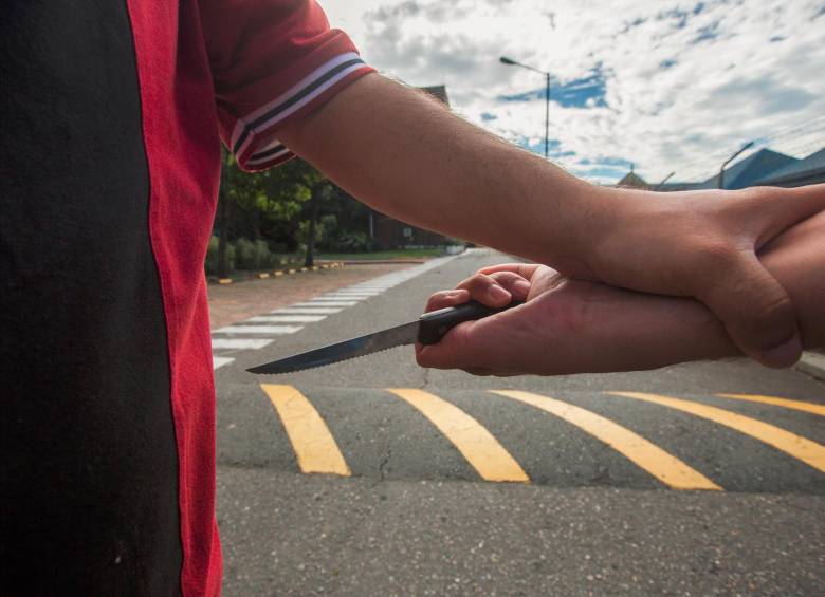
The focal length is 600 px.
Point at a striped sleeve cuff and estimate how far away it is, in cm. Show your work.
Location: (290, 109)
Edge pixels: (237, 159), (358, 55)
Apparent size = sqrt((358 - 237)^2 + (159 - 55)^2) = 160 px
Real size ≈ 15.0 cm
Depth = focal length * real size / apparent size = 600 * 15.0 / 160 = 56.2 cm
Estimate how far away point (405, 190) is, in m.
0.559
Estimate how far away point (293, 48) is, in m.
0.560
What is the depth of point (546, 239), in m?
0.528
